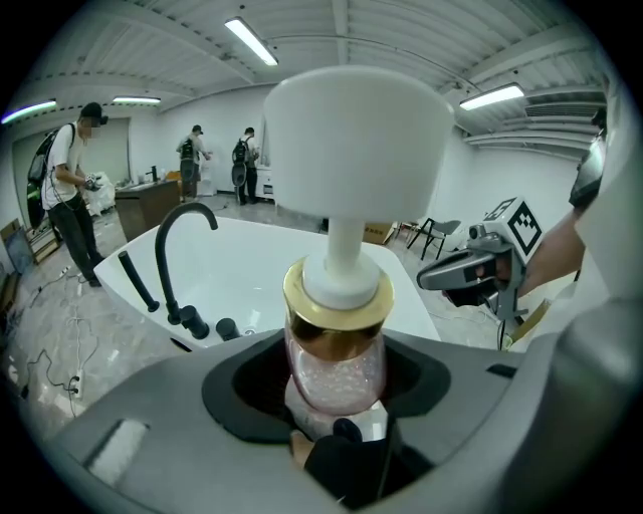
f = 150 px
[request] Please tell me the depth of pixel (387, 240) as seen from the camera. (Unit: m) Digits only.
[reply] 2.36
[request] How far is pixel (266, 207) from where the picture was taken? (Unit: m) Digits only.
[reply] 3.02
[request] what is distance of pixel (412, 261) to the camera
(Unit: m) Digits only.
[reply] 2.12
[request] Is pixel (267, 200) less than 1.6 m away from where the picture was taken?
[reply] no
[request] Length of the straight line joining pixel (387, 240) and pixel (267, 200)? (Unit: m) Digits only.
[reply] 2.70
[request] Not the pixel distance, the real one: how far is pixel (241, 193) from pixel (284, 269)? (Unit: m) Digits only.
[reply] 2.74
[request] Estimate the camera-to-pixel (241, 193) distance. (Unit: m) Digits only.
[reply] 2.82
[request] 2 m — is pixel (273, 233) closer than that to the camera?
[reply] yes
